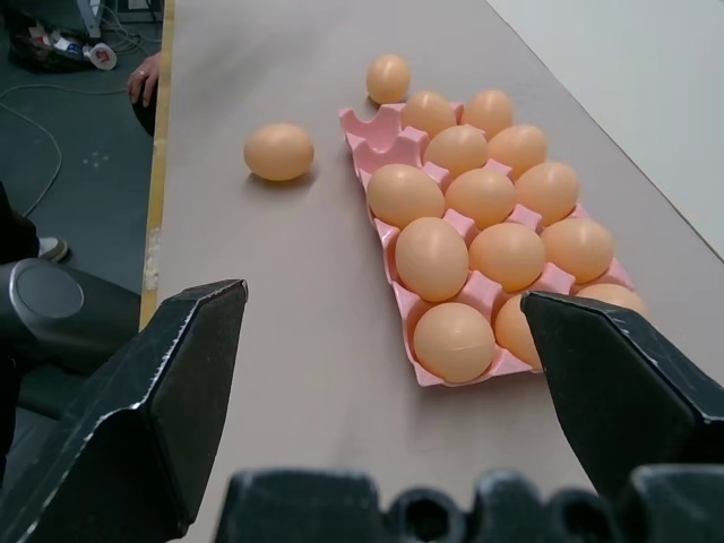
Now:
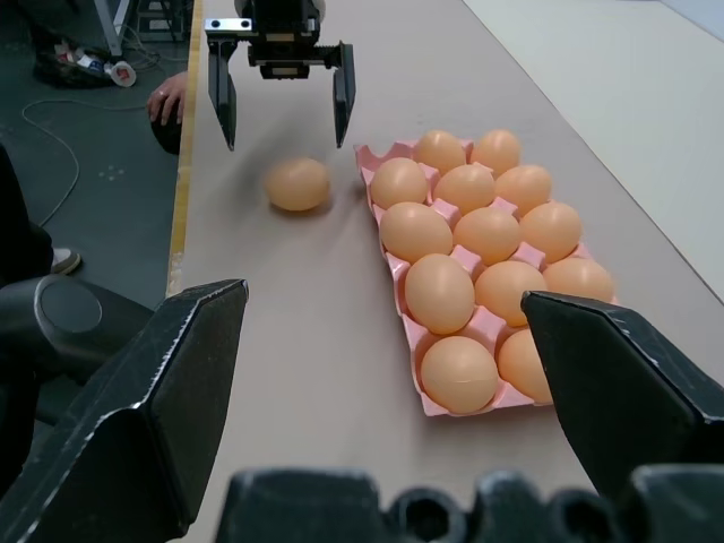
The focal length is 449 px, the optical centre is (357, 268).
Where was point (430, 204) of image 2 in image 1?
[420, 167]
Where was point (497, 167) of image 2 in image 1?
[489, 129]
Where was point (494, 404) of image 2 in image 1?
[491, 372]
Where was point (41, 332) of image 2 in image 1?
[19, 318]
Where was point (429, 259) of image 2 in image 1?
[420, 224]
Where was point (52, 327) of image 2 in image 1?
[31, 313]
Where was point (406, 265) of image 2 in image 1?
[396, 231]
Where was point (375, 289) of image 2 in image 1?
[364, 258]
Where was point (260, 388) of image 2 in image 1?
[245, 365]
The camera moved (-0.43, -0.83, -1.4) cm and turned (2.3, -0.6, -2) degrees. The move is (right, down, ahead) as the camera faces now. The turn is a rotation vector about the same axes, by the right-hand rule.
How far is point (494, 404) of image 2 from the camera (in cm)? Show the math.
In image 1: (491, 372)
Lens distortion: small
Corrected for the turn = (491, 372) rotated by (-2.3, 0.6, 2) degrees = (493, 396)
Disparity in y = 396 − 404 = -8 px, too small to triangulate
Estimated depth ≈ 22.4 cm
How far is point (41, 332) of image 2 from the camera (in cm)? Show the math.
In image 1: (19, 318)
Lens distortion: small
Corrected for the turn = (19, 318) rotated by (-2.3, 0.6, 2) degrees = (23, 324)
Disparity in x = 23 − 41 = -18 px
Pixels from centre = 23 − 357 = -334 px
Depth = (focal length × move right − pixels from centre × move ahead) / disparity = (449 × (-0.43) − (-334) × (-1.4)) / (-18) = (-193.07 − 467.6) / (-18) = -660.67 / (-18) = 36.7 cm
